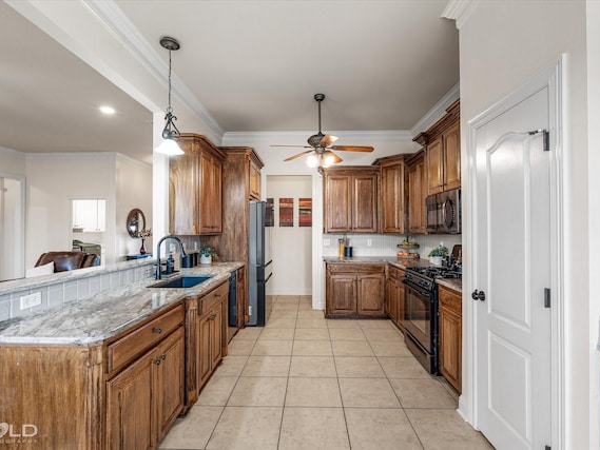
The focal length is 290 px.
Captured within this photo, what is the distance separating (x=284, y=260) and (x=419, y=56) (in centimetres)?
440

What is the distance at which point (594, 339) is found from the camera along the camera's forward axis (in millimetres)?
1153

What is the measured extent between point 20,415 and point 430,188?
3.64 m

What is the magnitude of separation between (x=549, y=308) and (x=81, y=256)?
4420mm

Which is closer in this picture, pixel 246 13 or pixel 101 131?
pixel 246 13

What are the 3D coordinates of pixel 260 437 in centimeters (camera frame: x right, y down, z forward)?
(-25, 139, 191)

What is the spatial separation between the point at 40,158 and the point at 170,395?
6415mm

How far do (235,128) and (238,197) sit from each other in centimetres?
132

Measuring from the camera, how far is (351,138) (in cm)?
491

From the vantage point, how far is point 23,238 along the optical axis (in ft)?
19.1

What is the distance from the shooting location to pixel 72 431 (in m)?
1.20

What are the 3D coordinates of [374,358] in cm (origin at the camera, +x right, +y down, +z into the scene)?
(79, 141, 306)

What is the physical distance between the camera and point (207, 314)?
2.42 m

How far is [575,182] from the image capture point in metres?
1.22

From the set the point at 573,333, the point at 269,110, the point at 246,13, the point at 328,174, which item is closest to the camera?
the point at 573,333

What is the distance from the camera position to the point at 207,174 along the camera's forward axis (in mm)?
3452

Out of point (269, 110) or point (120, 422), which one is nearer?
point (120, 422)

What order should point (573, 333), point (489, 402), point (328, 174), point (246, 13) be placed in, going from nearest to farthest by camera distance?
point (573, 333) < point (489, 402) < point (246, 13) < point (328, 174)

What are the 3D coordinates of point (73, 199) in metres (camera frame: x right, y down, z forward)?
(-4.55, -0.51, 5.89)

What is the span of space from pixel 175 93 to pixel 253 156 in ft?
4.24

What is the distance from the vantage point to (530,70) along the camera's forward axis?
1449mm

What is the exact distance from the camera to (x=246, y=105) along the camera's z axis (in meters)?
3.80

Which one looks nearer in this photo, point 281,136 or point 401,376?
point 401,376
